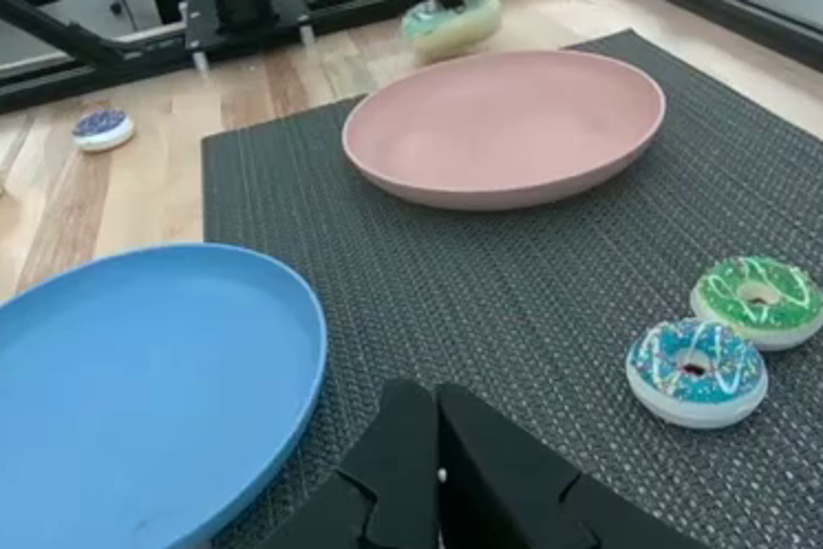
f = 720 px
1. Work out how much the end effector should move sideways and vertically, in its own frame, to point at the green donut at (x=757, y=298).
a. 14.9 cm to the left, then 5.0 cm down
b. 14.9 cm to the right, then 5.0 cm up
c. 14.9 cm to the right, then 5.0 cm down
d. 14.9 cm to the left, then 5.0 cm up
c
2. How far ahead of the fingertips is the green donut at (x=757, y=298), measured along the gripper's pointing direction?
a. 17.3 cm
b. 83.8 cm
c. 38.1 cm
a
